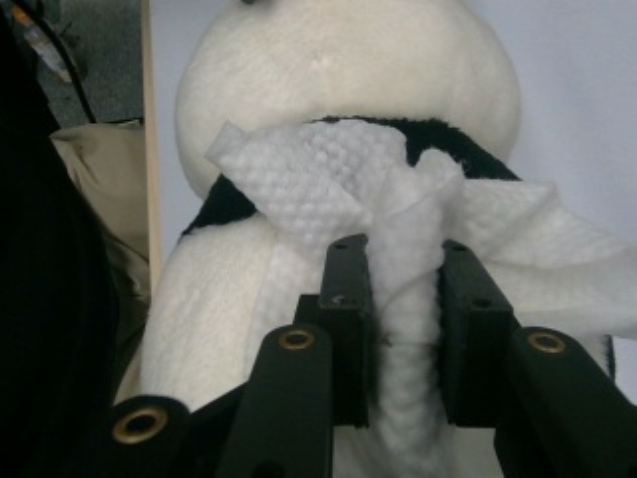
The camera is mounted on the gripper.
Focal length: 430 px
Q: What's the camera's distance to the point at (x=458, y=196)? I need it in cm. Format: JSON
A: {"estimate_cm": 10.7}
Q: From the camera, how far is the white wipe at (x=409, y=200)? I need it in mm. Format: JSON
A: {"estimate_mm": 100}
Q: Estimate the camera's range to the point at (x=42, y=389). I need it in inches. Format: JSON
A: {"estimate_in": 11.4}
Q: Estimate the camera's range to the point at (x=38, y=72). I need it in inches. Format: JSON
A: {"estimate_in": 46.1}
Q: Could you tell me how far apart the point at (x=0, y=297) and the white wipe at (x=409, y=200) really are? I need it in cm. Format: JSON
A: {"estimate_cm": 29.3}
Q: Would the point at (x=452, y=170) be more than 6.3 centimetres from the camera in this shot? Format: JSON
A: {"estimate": true}
